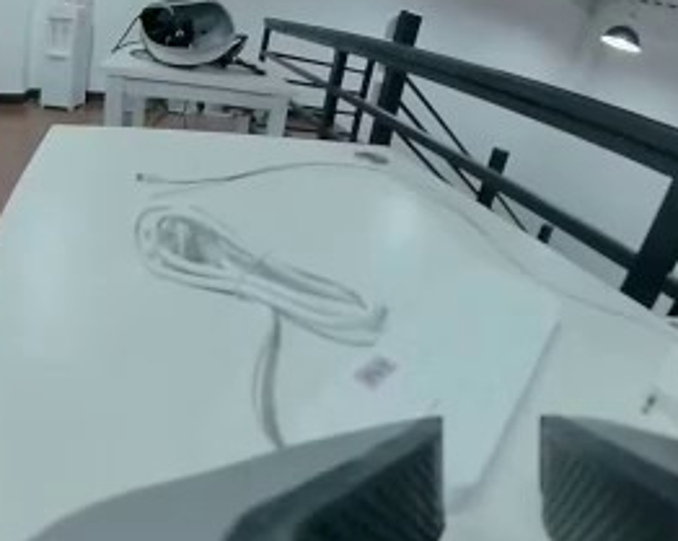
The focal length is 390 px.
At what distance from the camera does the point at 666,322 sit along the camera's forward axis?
347mm

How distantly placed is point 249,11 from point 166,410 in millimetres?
3915

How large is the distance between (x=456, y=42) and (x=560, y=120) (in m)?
4.066

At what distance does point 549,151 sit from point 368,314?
4.927 metres

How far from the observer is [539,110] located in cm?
63.8

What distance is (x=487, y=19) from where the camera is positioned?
373.8 centimetres

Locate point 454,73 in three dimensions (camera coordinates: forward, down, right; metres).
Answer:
(0.844, -0.482, 0.259)

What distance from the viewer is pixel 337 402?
227 mm

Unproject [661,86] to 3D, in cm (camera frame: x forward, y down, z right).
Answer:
(336.1, -230.3, 386.5)

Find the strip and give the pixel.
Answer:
[433,350]

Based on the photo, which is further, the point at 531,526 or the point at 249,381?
the point at 249,381

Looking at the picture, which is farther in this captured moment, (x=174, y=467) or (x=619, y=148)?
(x=619, y=148)

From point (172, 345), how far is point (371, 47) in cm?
121.7

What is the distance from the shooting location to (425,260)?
1.317 ft

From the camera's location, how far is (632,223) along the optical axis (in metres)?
3.486

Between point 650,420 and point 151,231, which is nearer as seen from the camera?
point 650,420

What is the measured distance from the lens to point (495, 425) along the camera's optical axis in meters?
0.217

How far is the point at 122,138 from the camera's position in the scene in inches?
21.37
